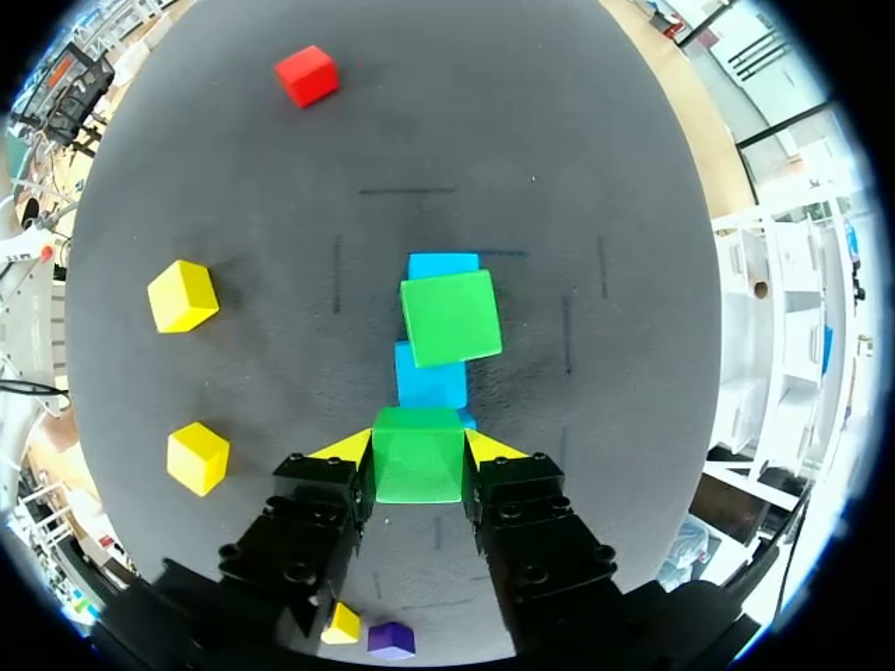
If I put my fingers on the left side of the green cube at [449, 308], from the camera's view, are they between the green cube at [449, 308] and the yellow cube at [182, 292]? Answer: yes
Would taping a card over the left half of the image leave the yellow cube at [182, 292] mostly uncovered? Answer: no
